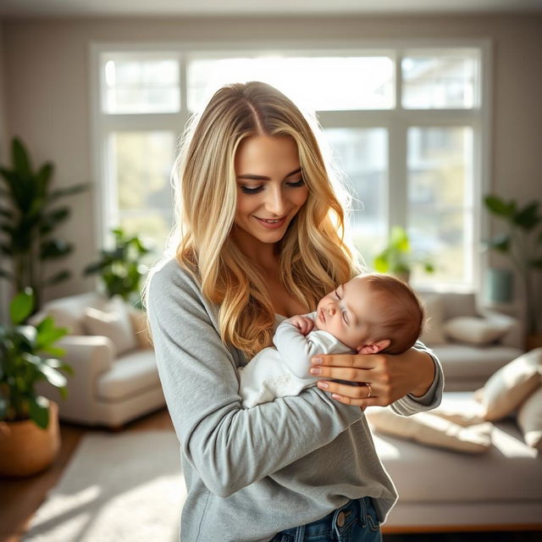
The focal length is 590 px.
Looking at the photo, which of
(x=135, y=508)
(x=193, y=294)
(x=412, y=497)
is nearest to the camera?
(x=193, y=294)

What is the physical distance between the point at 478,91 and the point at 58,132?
13.8 ft

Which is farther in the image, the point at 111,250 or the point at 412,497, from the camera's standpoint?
the point at 111,250

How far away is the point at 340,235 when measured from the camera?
141 centimetres

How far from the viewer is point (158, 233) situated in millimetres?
6082

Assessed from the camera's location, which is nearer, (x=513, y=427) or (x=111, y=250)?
(x=513, y=427)

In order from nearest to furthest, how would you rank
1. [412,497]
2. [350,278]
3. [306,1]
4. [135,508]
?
[350,278], [412,497], [135,508], [306,1]

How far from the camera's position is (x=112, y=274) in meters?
5.23

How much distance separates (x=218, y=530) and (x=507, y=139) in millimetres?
5752

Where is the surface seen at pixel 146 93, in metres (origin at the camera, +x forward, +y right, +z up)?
(5.86, -1.25, 1.78)

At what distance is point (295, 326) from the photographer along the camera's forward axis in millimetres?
1180

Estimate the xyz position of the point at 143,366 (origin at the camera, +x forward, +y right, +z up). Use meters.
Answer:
(4.55, -0.99, -0.74)

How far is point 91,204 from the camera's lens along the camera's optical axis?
5.81 m

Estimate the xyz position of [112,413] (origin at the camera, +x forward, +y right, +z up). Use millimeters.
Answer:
(4211, -1143, -1027)

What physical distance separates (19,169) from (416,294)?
16.3ft

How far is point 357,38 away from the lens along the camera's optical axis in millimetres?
5723

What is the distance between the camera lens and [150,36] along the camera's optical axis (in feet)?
18.6

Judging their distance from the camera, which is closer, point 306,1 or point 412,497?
point 412,497

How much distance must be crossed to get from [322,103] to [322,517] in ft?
17.3

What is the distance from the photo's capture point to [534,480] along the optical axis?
2463 mm

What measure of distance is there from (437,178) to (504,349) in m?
2.08

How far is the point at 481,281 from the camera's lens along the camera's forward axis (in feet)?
20.2

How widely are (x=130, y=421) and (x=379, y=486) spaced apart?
3647 mm
